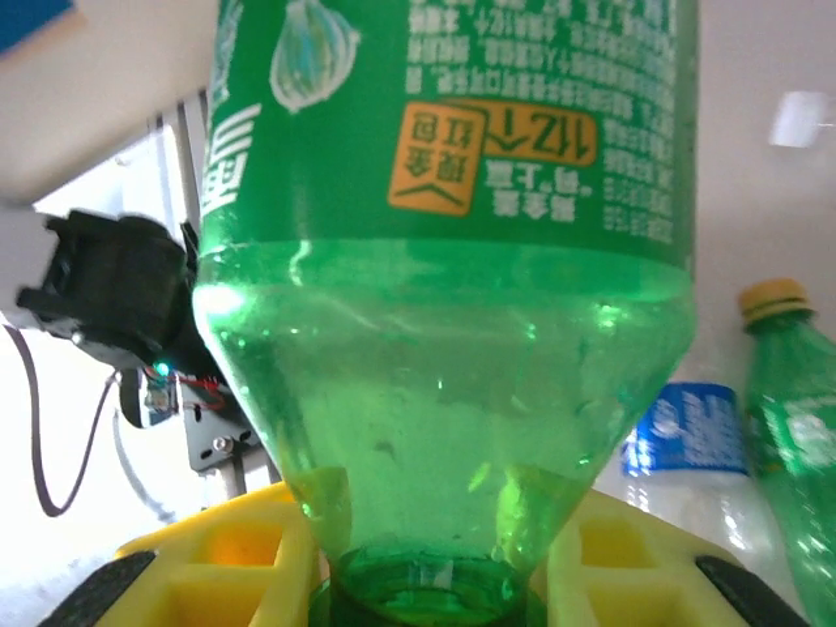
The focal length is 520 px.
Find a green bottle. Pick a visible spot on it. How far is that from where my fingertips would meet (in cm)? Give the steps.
Where the fingertips would meet: at (422, 497), depth ≈ 9.4 cm
Green bottle: at (790, 391), depth ≈ 23.0 cm
Forward = object depth - fingertip depth = 23.0 - 9.4 = 13.6 cm
Right of the fingertips ≈ 16.9 cm
Down from the fingertips ≈ 0.2 cm
Total distance = √(forward² + right² + down²) = √(13.6² + 16.9² + 0.2²) = 21.7 cm
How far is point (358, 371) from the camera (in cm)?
4.6
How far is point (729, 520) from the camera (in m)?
0.231
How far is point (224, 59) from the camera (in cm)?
5.3
